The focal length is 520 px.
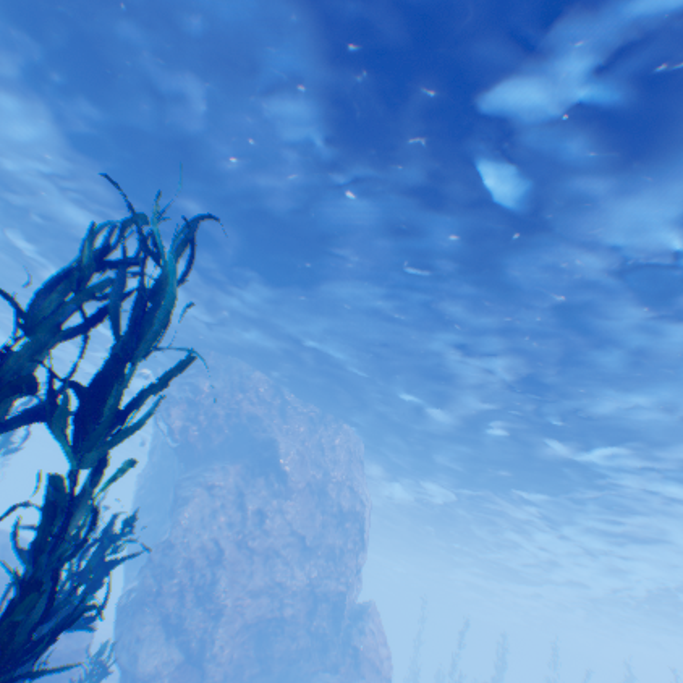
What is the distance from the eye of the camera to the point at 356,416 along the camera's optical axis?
72.8 ft

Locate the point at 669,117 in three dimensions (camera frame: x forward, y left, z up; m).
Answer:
(7.86, -4.85, 3.25)

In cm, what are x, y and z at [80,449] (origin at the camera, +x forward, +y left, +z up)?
(439, 218, -93)

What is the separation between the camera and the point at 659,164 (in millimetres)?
8459

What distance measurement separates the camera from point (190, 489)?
18.3 metres

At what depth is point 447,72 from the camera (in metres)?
8.59

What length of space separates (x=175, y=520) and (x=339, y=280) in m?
9.91

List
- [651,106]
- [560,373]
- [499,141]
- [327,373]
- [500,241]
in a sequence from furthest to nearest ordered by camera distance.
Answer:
[327,373], [560,373], [500,241], [499,141], [651,106]

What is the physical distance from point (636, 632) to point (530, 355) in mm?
47164

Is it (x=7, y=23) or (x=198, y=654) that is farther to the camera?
(x=198, y=654)

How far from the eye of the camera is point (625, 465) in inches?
685

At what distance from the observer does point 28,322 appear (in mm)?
4352

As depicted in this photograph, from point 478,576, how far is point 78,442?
5040 cm

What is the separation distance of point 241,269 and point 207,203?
8.01ft

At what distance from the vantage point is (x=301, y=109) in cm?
1018

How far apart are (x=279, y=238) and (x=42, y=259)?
1085cm

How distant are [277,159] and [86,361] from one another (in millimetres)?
21860

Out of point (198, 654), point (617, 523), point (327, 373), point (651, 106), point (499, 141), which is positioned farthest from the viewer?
point (617, 523)

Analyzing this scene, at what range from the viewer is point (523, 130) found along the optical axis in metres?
8.87

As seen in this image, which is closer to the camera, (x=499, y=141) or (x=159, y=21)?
(x=499, y=141)

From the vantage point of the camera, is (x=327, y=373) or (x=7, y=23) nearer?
(x=7, y=23)

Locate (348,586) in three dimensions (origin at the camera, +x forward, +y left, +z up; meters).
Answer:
(19.72, -0.31, -9.88)

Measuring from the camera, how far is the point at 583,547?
90.1 ft
